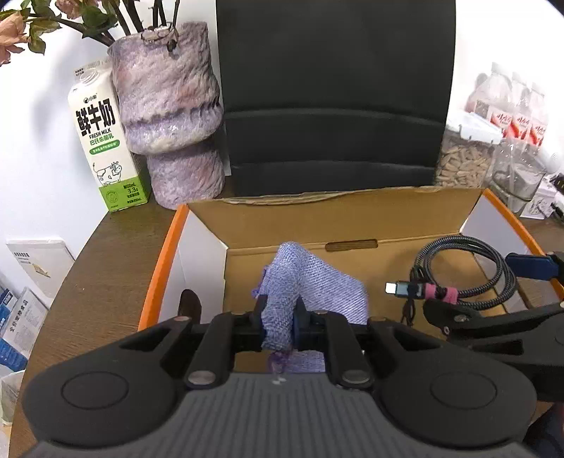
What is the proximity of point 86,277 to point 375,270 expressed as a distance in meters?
0.34

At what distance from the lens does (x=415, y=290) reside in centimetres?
16.2

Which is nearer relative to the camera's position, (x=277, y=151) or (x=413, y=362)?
(x=413, y=362)

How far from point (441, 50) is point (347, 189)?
0.691 feet

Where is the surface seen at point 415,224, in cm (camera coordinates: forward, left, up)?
(26.7, -15.1, 1.3)

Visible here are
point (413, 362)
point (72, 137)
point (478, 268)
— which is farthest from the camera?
point (72, 137)

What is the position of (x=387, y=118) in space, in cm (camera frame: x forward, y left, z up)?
(25.8, -12.1, 13.2)

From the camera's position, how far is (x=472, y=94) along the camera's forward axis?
30.8 centimetres

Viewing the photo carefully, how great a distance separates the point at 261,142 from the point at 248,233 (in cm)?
10.5

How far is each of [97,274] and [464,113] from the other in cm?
56.9

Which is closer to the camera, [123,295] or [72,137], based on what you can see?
[123,295]

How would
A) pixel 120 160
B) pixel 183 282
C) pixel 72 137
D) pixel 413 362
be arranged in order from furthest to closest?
pixel 72 137 → pixel 120 160 → pixel 183 282 → pixel 413 362

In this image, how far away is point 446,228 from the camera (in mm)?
275

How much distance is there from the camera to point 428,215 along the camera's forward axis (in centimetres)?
26.0

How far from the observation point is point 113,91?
0.839 ft

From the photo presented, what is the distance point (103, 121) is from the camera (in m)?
0.27

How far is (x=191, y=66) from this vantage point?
23.3 cm

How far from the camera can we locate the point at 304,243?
278 millimetres

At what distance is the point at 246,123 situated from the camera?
0.27 meters

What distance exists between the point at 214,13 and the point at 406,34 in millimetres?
253

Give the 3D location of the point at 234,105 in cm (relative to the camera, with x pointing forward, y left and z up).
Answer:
(25.6, 4.9, 14.0)

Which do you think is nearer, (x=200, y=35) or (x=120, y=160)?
(x=200, y=35)

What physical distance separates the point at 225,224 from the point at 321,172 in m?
0.13
